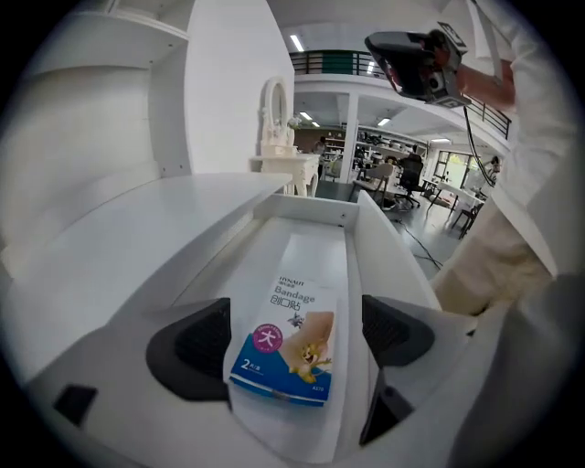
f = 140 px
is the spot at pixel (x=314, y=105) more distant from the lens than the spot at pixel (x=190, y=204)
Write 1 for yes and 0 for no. 1
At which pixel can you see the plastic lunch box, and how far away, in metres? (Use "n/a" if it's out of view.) n/a
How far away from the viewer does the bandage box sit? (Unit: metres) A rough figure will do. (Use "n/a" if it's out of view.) 0.11
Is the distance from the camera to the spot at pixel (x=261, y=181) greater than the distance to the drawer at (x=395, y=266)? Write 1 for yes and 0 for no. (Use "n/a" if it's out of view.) 1
